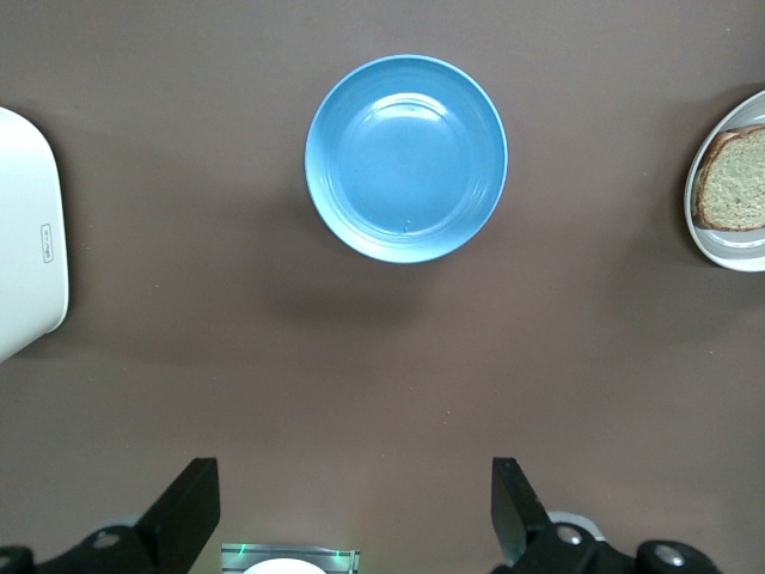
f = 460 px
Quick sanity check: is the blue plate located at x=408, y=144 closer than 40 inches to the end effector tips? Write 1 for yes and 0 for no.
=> 1
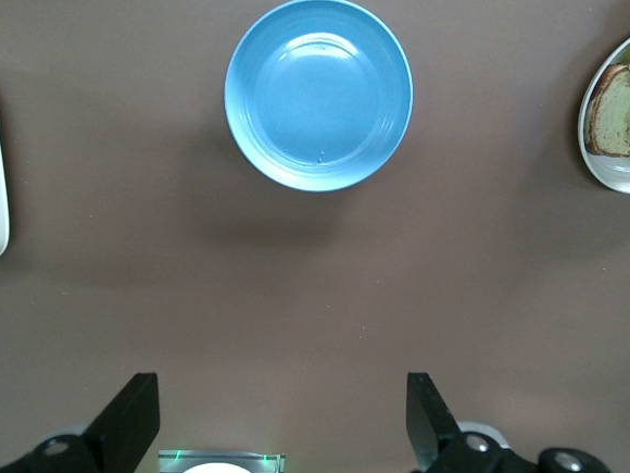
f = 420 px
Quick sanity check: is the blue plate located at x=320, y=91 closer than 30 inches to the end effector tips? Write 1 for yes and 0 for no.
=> 1
